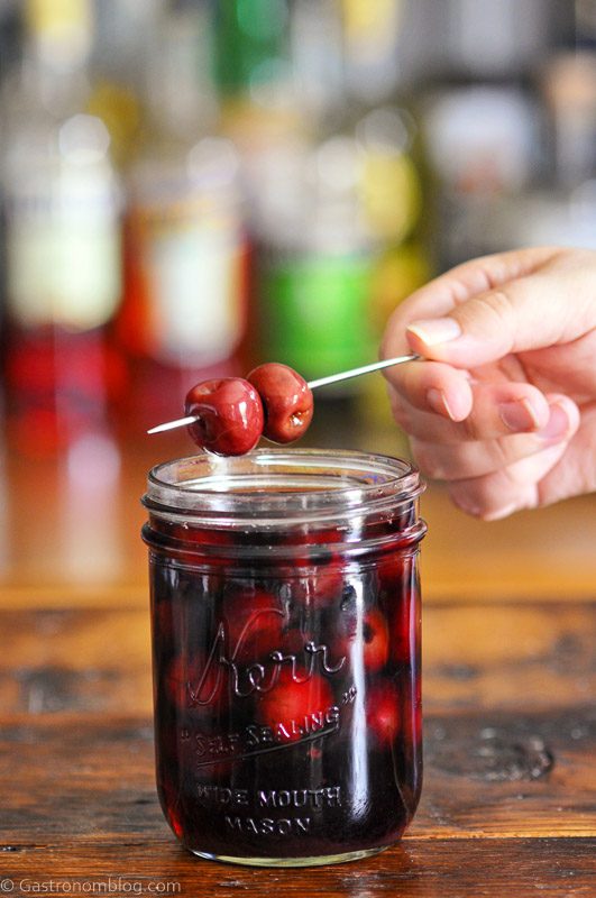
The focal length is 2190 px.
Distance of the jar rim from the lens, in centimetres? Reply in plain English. Looks like 67.4 cm.
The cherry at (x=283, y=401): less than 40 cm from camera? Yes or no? No
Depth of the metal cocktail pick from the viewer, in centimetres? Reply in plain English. Estimated at 69.4 cm.
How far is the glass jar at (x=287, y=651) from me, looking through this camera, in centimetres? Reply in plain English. About 61.7 cm.
